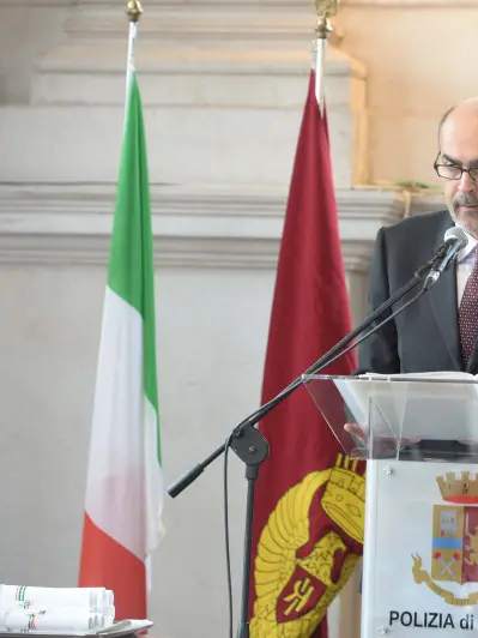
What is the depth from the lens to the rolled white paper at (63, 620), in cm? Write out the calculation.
Edge pixels: (0, 620), (112, 621)
True span parallel to the image plane ≈ 22.1 cm
Apparent span = √((112 - 0)² + (621 - 620)²) = 112 px
Focal length ≈ 2630 px
Depth = focal length × true span / apparent span = 2630 × 22.1 / 112 = 519.0 cm
